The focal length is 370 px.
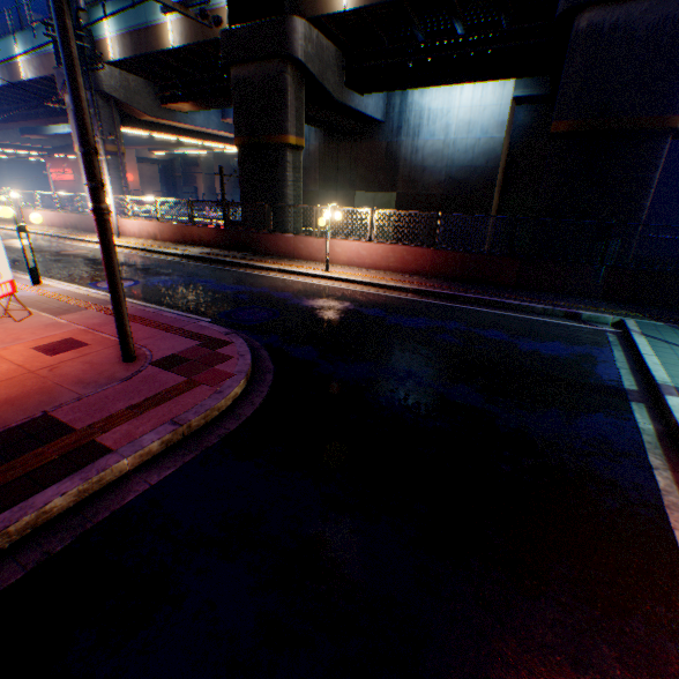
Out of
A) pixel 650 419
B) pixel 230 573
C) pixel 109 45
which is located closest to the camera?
pixel 230 573

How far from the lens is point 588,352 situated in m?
7.96

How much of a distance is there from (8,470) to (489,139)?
80.5 ft

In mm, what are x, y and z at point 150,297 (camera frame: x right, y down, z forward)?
(-5521, -1217, 10767)

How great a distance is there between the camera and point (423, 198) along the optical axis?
2383cm

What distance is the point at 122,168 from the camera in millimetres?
23875

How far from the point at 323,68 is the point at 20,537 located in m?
20.0

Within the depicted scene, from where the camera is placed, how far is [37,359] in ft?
20.2

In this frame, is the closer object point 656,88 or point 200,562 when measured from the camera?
point 200,562

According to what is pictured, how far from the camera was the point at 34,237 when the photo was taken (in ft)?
73.0

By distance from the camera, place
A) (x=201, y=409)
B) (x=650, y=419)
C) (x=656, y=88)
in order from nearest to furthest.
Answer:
1. (x=201, y=409)
2. (x=650, y=419)
3. (x=656, y=88)

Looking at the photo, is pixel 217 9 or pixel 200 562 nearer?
pixel 200 562

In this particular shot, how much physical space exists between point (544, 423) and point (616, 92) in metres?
11.5

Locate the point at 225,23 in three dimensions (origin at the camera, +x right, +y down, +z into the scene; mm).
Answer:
(-5233, -14474, 17337)

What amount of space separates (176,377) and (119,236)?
63.7 feet

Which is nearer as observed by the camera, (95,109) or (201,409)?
(201,409)

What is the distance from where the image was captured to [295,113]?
16843 millimetres

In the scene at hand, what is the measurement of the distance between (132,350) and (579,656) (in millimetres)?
6590

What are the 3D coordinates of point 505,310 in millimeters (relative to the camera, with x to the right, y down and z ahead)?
(4809, -839, 10827)

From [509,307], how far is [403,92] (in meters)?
18.1

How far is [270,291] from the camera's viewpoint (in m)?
11.9

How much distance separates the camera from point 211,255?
16842 mm

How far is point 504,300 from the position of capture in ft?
36.2
